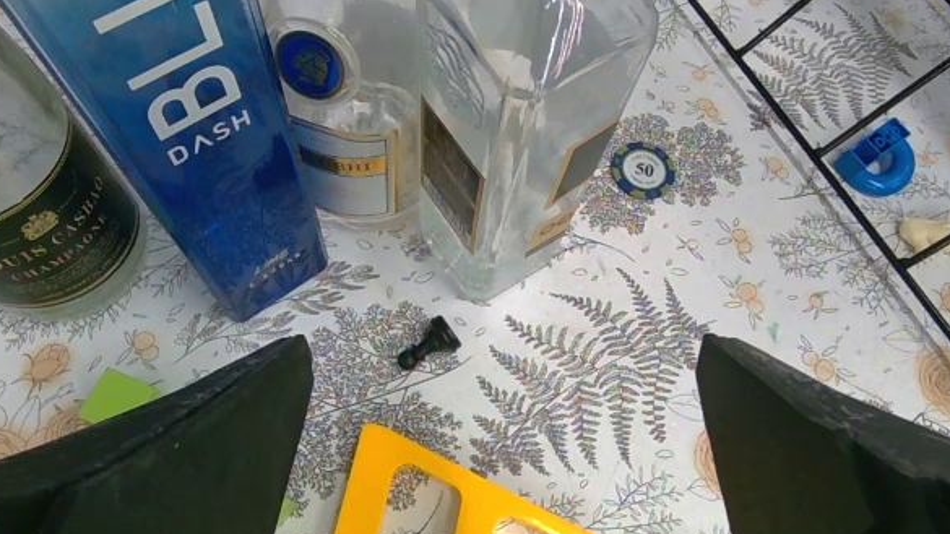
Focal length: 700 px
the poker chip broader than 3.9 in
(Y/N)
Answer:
N.
